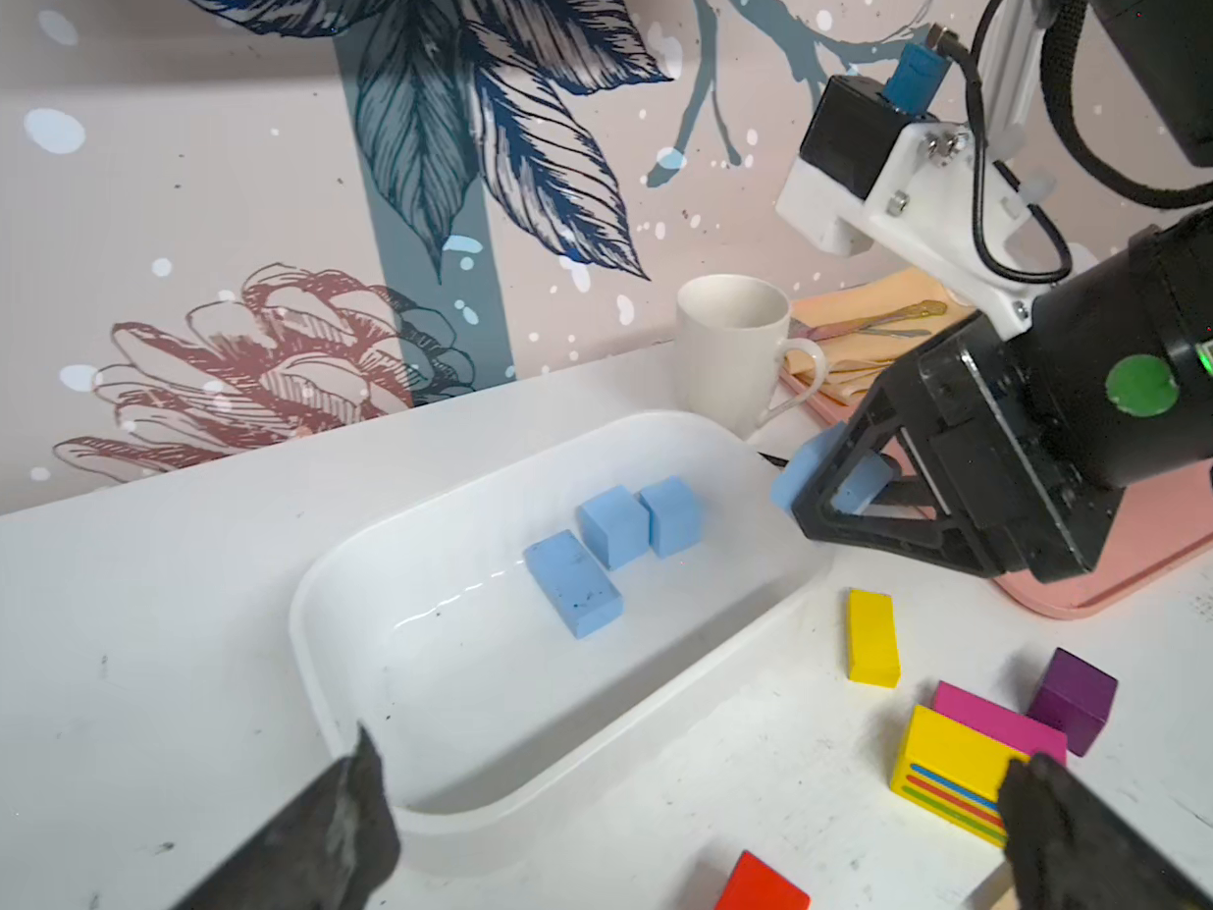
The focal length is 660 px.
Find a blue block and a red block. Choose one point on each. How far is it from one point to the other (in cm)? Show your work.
Blue block: at (565, 570), depth ~ 37.7 cm
Red block: at (762, 909), depth ~ 24.2 cm
Offset in the image plane ~ 12.9 cm
Depth offset = 37.7 - 24.2 = 13.5 cm
Total distance = sqrt(offset in the image plane**2 + depth offset**2) = sqrt(12.9**2 + 13.5**2) = 18.7 cm
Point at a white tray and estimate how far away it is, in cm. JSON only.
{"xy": [512, 718], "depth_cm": 32.3}
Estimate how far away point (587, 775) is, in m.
0.27
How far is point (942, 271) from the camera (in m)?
0.19
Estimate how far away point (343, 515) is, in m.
0.43
